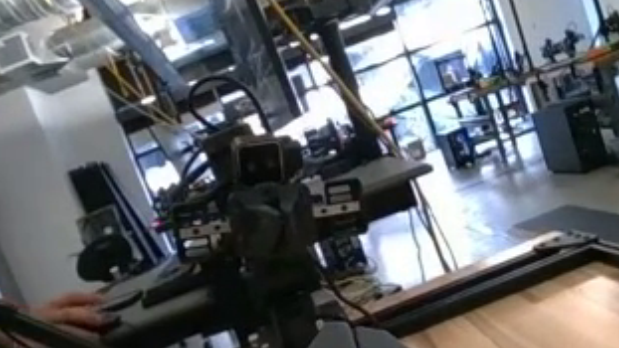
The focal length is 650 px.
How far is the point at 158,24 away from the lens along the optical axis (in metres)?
4.680

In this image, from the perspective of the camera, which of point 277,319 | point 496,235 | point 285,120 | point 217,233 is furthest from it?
point 496,235

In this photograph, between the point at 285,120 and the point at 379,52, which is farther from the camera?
the point at 379,52

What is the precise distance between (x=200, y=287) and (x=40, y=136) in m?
4.115

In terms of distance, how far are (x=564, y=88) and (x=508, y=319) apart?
15.449 feet

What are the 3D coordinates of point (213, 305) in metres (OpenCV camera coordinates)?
(-0.166, 0.228, 1.102)

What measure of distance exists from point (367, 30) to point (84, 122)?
7.734ft

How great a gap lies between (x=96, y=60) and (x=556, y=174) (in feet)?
11.990

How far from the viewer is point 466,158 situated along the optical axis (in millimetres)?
5580

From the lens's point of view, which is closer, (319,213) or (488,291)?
(319,213)

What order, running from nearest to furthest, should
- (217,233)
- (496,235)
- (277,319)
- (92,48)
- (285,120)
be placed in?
(217,233) < (277,319) < (285,120) < (496,235) < (92,48)

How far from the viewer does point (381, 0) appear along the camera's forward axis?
5521 mm

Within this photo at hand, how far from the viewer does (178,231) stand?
606 millimetres

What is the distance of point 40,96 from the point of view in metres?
4.862

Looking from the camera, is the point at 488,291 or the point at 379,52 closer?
the point at 488,291

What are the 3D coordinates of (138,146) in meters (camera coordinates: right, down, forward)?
(-1.321, -0.207, 4.998)

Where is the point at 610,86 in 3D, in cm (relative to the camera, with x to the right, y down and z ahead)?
(206.2, -59.3, 454.2)

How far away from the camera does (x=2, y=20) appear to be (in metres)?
4.149

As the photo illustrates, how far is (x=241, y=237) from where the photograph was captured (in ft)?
1.872

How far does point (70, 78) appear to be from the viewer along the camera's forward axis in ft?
16.180

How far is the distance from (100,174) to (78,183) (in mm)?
204

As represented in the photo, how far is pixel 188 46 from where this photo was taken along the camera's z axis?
15.535 feet

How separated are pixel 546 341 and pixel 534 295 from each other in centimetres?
13.3
